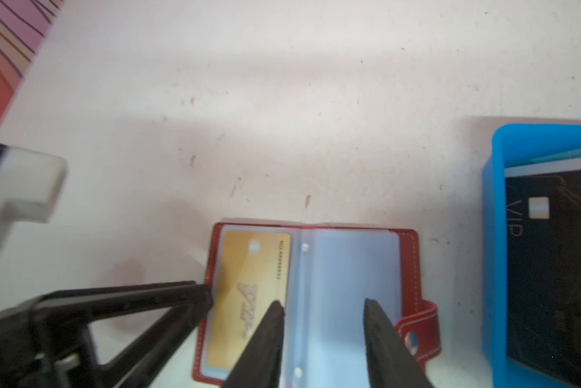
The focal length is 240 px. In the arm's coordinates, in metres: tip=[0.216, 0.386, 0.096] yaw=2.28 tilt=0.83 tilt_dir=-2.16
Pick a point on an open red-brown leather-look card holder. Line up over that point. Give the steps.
Open red-brown leather-look card holder: pixel (349, 266)
Going straight down, the gripper lands at: (350, 290)
Offset right in the image ≈ -0.001 m
Offset up in the image ≈ 0.014 m
Image right, in the arm's axes = (cos(yaw), sin(yaw)) = (cos(2.28), sin(2.28)) = (-0.651, 0.759)
Image up, in the arm's axes = (-sin(yaw), cos(yaw)) = (-0.759, -0.651)
Move = offset right * image right + offset up * image up = -0.001 * (-0.651, 0.759) + 0.014 * (-0.759, -0.651) = (-0.010, -0.010) m
New position = tip + move = (0.216, 0.386) + (-0.010, -0.010) = (0.206, 0.376) m
Distance to move = sqrt((-0.010)^2 + (-0.010)^2) = 0.014 m
Lined up already (within 0.02 m)? 0.014 < 0.02, so yes
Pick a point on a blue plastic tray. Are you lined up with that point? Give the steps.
Blue plastic tray: pixel (495, 259)
Going straight down, the gripper lands at: (350, 290)
Offset right in the image ≈ 0.077 m
Offset up in the image ≈ 0.018 m
Image right, in the arm's axes = (cos(yaw), sin(yaw)) = (cos(2.28), sin(2.28)) = (-0.651, 0.759)
Image up, in the arm's axes = (-sin(yaw), cos(yaw)) = (-0.759, -0.651)
Move = offset right * image right + offset up * image up = 0.077 * (-0.651, 0.759) + 0.018 * (-0.759, -0.651) = (-0.064, 0.047) m
New position = tip + move = (0.216, 0.386) + (-0.064, 0.047) = (0.152, 0.433) m
Distance to move = sqrt((-0.064)^2 + 0.047^2) = 0.079 m
Lined up (within 0.02 m)? 0.079 >= 0.02, so no
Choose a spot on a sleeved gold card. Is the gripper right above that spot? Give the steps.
Sleeved gold card: pixel (243, 259)
Going straight down, the gripper lands at: (350, 290)
Offset right in the image ≈ -0.079 m
Offset up in the image ≈ 0.019 m
Image right, in the arm's axes = (cos(yaw), sin(yaw)) = (cos(2.28), sin(2.28)) = (-0.651, 0.759)
Image up, in the arm's axes = (-sin(yaw), cos(yaw)) = (-0.759, -0.651)
Move = offset right * image right + offset up * image up = -0.079 * (-0.651, 0.759) + 0.019 * (-0.759, -0.651) = (0.037, -0.072) m
New position = tip + move = (0.216, 0.386) + (0.037, -0.072) = (0.253, 0.314) m
Distance to move = sqrt(0.037^2 + (-0.072)^2) = 0.081 m
Lined up (within 0.02 m)? 0.081 >= 0.02, so no
